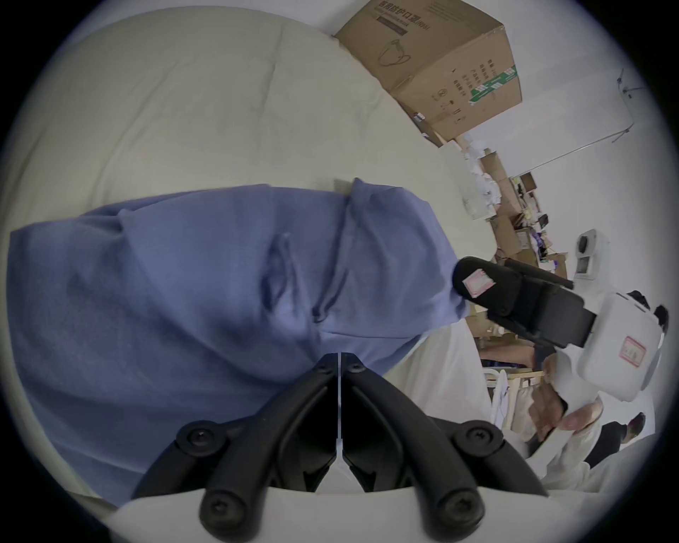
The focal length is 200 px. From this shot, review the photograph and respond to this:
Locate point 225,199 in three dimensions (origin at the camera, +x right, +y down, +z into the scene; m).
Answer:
(-0.075, -0.048, 0.114)

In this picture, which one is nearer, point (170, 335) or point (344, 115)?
point (170, 335)

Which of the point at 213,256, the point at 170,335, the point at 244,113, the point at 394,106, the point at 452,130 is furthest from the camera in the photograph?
the point at 452,130

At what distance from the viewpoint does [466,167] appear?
1.681ft

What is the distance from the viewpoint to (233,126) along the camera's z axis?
0.130 m

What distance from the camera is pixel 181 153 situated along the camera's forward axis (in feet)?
0.330

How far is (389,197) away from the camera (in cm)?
17.3

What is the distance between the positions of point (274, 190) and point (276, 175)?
19 millimetres

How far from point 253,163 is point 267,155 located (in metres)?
0.018

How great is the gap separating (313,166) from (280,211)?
0.231 ft

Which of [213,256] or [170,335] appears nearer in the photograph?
[170,335]

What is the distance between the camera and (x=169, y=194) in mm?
93

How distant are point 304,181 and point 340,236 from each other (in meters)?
0.060

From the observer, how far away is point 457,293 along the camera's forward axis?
0.155 meters

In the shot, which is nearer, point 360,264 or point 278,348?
point 278,348

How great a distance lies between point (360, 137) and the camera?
9.57 inches

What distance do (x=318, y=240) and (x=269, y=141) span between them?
105 mm

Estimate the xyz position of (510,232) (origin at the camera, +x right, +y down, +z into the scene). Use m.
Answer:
(1.183, -0.275, 1.052)

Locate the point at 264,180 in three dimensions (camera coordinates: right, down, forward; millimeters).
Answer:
(-58, -72, 139)

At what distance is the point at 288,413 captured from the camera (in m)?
0.057

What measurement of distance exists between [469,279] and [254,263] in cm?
16.1

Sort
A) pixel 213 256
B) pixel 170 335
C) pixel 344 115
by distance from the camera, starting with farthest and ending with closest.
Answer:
1. pixel 344 115
2. pixel 213 256
3. pixel 170 335

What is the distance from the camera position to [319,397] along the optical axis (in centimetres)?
7.0
